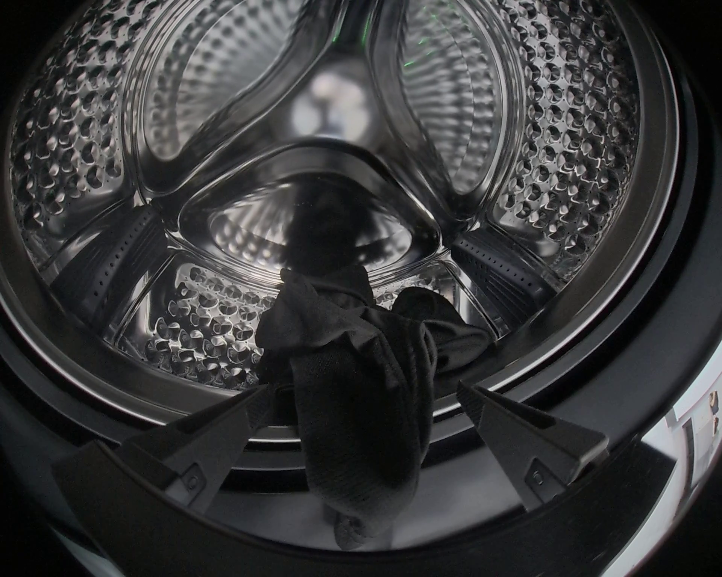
Query: depth of pixel column 354, row 234
[A] 19.1 cm
[B] 27.4 cm
[C] 13.3 cm
Result: [B] 27.4 cm
Query: Q: distance between pixel column 222, row 274 and pixel column 411, row 218?
[A] 28.1 cm
[B] 42.3 cm
Result: [A] 28.1 cm
Query: So how far away from us is pixel column 200, row 256 in this picture?
[A] 31.3 cm
[B] 21.9 cm
Result: [B] 21.9 cm
Query: Which is the more distant of pixel column 222, row 274 and pixel column 292, row 171?
[A] pixel column 222, row 274
[B] pixel column 292, row 171
Result: [A] pixel column 222, row 274
